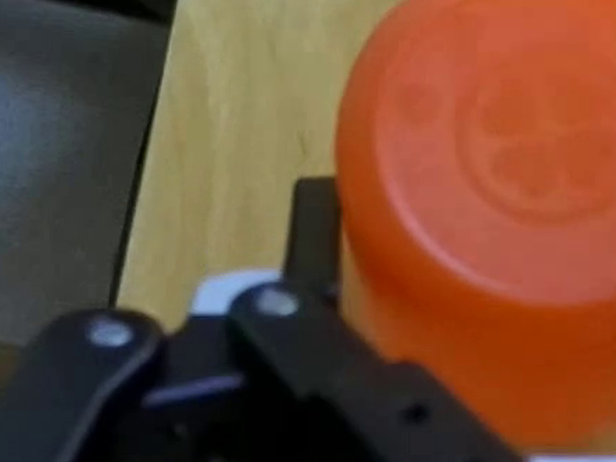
measured distance the point at (32, 303) to the point at (193, 286) (cm): 89
measured depth of the point at (21, 284) (cm): 111
the point at (32, 303) camera depth (cm): 110
range to the point at (382, 140) (cm): 13
depth difference (the point at (258, 130) farther than the point at (539, 62)) (cm): 13
depth of the point at (108, 367) (cm): 11
depth to the point at (193, 286) (cm): 26
